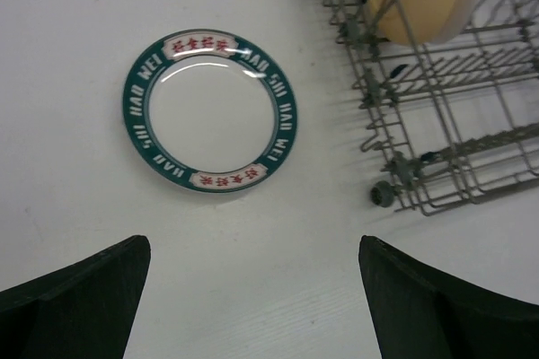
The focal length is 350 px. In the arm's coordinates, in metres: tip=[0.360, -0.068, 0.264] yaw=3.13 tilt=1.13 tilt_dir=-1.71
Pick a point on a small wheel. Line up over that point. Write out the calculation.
Small wheel: at (383, 193)
Where the gripper would land: (200, 269)
Offset right in the image ≈ 0.221 m
Offset up in the image ≈ 0.097 m
Image right, in the arm's axes = (cos(yaw), sin(yaw)) = (cos(3.13), sin(3.13)) = (-1.000, 0.012)
Image up, in the arm's axes = (-sin(yaw), cos(yaw)) = (-0.012, -1.000)
Move = offset right · image right + offset up · image up = 0.221 · (-1.000, 0.012) + 0.097 · (-0.012, -1.000) = (-0.222, -0.094) m
Target = tip + move = (0.360, -0.068) + (-0.222, -0.094) = (0.138, -0.162) m
Distance to move = √((-0.222)² + (-0.094)²) = 0.241 m
Lined up before the move (within 0.02 m)? 0.241 ≥ 0.02, so no
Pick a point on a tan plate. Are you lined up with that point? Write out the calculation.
Tan plate: at (438, 9)
Where the gripper would land: (200, 269)
Offset right in the image ≈ 0.225 m
Offset up in the image ≈ 0.268 m
Image right, in the arm's axes = (cos(yaw), sin(yaw)) = (cos(3.13), sin(3.13)) = (-1.000, 0.012)
Image up, in the arm's axes = (-sin(yaw), cos(yaw)) = (-0.012, -1.000)
Move = offset right · image right + offset up · image up = 0.225 · (-1.000, 0.012) + 0.268 · (-0.012, -1.000) = (-0.228, -0.265) m
Target = tip + move = (0.360, -0.068) + (-0.228, -0.265) = (0.132, -0.333) m
Distance to move = √((-0.228)² + (-0.265)²) = 0.350 m
Lined up (within 0.02 m)? 0.350 ≥ 0.02, so no
